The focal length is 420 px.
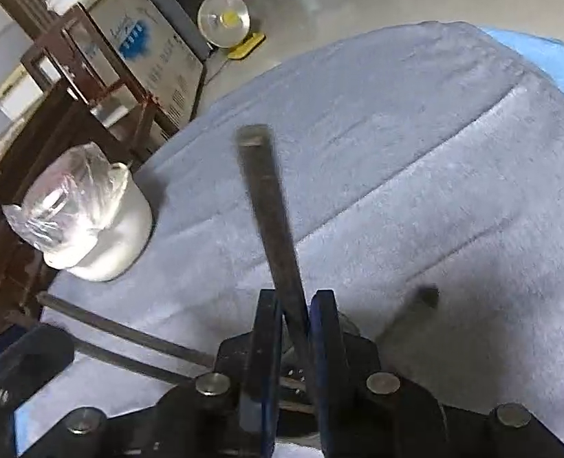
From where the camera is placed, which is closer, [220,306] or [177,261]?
[220,306]

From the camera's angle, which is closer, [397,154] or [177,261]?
[397,154]

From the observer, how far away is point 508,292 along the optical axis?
277 millimetres

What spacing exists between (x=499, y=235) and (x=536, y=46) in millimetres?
260

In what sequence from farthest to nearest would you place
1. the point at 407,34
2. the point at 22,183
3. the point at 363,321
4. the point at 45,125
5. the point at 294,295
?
the point at 45,125
the point at 22,183
the point at 407,34
the point at 363,321
the point at 294,295

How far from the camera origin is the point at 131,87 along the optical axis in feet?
4.93

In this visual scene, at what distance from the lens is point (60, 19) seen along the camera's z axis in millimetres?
1371

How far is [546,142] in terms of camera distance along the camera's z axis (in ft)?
1.06

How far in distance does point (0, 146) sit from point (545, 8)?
76.80 inches

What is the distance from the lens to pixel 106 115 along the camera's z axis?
5.195 ft

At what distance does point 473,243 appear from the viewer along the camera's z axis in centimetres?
31.8

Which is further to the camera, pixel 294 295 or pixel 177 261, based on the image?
pixel 177 261

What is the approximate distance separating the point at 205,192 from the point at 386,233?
28.9 centimetres

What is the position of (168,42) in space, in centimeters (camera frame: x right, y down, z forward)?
(-69.8, -111.4, 232.3)

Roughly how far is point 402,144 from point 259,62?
216.6 centimetres

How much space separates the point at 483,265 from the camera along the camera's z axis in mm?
302

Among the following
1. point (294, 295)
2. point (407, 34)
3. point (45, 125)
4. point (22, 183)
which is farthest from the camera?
point (45, 125)

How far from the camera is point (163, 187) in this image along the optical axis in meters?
0.65

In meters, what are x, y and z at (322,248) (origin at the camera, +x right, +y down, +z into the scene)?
(0.039, 0.019, 0.405)

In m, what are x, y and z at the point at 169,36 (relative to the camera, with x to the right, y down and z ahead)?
(-0.707, -1.183, 2.367)

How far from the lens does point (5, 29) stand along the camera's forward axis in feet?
6.22

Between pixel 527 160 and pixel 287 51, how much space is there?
85.68 inches

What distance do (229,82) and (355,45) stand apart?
6.379ft
